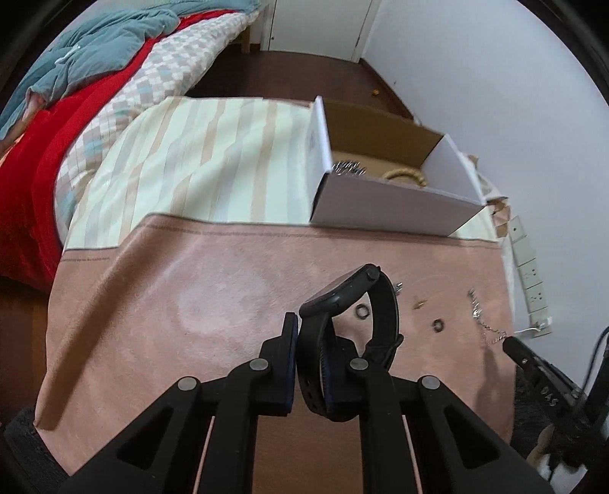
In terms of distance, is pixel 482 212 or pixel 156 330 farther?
pixel 482 212

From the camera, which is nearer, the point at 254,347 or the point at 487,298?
the point at 254,347

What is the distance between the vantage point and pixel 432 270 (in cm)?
22.5

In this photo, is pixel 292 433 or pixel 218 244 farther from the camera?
pixel 218 244

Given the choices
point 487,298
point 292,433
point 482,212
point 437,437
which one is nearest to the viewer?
point 437,437

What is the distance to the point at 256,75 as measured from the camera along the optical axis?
116.2 cm

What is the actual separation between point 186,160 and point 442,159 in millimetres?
311

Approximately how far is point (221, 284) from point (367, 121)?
232mm

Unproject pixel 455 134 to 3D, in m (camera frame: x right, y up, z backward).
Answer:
(0.718, 0.594, -0.840)

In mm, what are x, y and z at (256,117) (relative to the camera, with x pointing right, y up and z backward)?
(-67, 186, -265)

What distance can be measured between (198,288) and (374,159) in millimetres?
254

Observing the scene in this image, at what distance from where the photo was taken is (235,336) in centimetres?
16.5

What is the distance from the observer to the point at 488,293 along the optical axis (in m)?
0.231

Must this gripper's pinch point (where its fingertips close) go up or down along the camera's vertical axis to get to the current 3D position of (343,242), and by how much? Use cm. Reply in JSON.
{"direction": "up", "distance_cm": 4.9}

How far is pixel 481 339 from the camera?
20.2 centimetres

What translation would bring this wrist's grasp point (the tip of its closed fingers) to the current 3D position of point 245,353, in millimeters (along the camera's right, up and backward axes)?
(-46, -38, -31)

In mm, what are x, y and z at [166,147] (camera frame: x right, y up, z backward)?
(-168, 132, -220)

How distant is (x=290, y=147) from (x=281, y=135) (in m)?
0.018

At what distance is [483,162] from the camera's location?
71.2 centimetres

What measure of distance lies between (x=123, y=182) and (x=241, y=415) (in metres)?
0.263

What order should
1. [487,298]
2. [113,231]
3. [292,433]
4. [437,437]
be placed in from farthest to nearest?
1. [487,298]
2. [113,231]
3. [292,433]
4. [437,437]

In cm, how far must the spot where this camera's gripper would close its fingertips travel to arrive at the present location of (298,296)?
5.8

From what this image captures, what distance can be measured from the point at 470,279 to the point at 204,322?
287mm

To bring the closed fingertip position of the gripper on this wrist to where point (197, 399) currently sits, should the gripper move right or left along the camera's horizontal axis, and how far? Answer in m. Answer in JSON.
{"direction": "left", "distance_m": 0.036}

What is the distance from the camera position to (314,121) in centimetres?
20.6

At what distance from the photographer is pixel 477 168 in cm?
75.0

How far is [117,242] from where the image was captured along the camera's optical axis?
16.9cm
